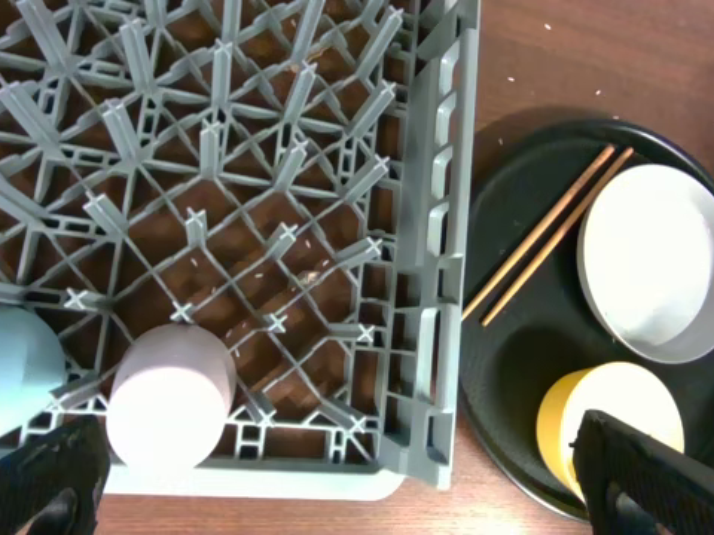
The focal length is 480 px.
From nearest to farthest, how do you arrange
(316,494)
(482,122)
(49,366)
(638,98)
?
(49,366), (316,494), (482,122), (638,98)

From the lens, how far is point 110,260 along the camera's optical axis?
329 mm

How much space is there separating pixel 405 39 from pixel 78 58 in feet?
0.85

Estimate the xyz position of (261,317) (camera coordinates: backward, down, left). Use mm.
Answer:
(-350, 36, 70)

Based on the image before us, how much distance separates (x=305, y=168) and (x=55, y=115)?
6.98 inches

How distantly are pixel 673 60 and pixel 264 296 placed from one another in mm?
511

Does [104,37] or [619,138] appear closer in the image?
[104,37]

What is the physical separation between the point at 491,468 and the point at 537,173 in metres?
0.27

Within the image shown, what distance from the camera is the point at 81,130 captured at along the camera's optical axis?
330mm

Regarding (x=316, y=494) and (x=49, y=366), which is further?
(x=316, y=494)

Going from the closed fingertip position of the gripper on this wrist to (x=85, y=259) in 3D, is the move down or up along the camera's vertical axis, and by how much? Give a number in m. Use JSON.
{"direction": "up", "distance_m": 0.039}

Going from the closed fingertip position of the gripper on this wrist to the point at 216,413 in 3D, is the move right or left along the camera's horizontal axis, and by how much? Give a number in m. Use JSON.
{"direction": "left", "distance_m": 0.070}

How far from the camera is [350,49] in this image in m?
0.41

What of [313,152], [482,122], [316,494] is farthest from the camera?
[482,122]

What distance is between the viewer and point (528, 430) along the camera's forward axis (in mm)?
417

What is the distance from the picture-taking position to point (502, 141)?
1.475 feet

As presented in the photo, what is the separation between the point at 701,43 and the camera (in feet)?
1.79

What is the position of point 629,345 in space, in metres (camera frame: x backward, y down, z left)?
(-0.438, 0.070, -0.246)

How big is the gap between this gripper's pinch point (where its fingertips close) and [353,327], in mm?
250

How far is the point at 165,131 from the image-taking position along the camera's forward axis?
34.5 centimetres

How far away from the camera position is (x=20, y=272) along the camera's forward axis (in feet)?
1.00

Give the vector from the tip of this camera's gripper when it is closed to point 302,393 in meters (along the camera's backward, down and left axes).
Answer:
(-0.260, 0.059, 0.037)

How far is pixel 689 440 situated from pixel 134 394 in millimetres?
495

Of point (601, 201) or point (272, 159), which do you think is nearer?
point (272, 159)

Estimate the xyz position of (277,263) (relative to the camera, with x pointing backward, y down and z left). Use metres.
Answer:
(-0.362, -0.003, 0.060)

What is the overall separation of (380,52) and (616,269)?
29.8 cm

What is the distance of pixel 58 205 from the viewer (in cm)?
31.7
